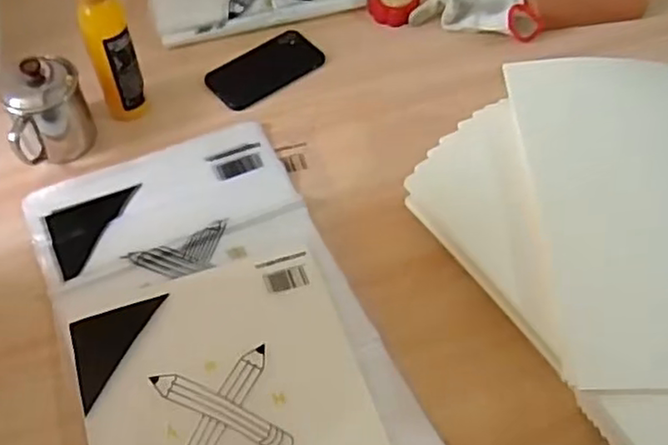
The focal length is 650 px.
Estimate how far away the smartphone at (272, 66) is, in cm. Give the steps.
Opposite edges: (216, 97), (314, 44)
Physical size across the view ~ 14.3 cm
Size in pixels = sqrt((314 - 216)**2 + (97 - 44)**2) = 111 px
Depth = focal length * physical size / size in pixels = 650 * 14.3 / 111 = 83.7 cm
